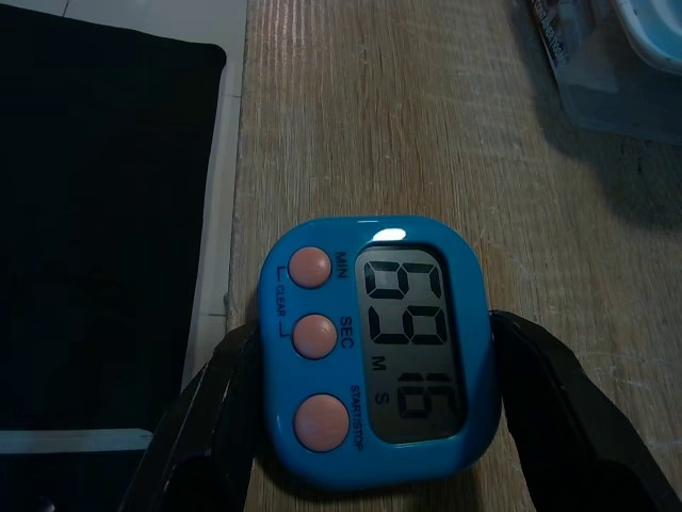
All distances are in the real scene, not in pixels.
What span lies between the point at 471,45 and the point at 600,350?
0.14 metres

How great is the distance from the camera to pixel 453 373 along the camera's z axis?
0.315 ft

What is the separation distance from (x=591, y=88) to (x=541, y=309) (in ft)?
0.34

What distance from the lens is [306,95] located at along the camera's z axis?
159 millimetres

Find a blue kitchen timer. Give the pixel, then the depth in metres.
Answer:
[374, 352], 0.094 metres

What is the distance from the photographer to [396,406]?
0.300ft

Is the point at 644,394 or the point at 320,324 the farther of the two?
the point at 644,394

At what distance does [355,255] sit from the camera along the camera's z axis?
100 millimetres

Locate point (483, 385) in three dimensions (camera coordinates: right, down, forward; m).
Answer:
(0.031, 0.030, 0.095)

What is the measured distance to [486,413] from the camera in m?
0.09

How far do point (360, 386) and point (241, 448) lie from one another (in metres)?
0.03

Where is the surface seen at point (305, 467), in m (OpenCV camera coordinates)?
(-0.007, 0.043, 0.085)

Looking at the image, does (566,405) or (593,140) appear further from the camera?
(593,140)

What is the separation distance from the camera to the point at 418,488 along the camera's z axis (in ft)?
0.35

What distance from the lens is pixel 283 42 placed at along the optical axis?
0.17m

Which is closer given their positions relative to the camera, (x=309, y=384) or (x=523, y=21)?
(x=309, y=384)

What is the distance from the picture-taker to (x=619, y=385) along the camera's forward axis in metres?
0.13
